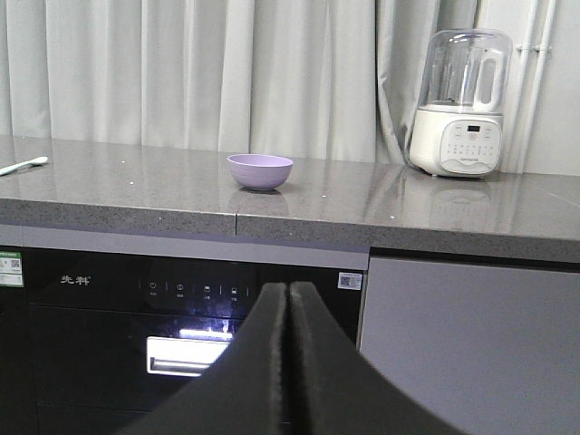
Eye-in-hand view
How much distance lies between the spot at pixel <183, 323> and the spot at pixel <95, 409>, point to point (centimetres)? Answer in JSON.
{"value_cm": 25.7}
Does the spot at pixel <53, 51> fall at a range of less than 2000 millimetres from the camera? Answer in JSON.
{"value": true}
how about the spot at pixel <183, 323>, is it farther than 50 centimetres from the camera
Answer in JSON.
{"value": true}
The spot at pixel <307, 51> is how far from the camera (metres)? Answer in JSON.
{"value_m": 1.299}
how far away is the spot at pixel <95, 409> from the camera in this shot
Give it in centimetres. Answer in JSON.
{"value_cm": 87.3}
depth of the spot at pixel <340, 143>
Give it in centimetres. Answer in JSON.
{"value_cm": 136.6}
